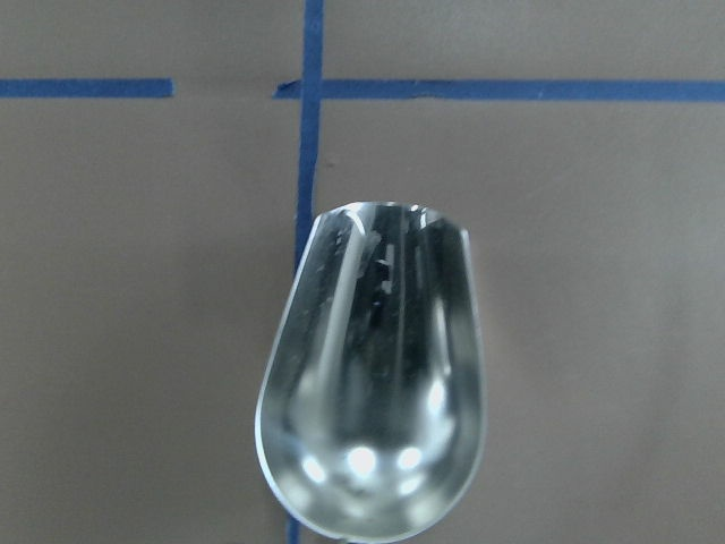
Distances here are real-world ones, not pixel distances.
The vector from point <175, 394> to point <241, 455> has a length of 1.9 in.
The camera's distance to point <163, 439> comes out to 10.9 in.
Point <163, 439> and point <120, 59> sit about 8.0 in from each other.
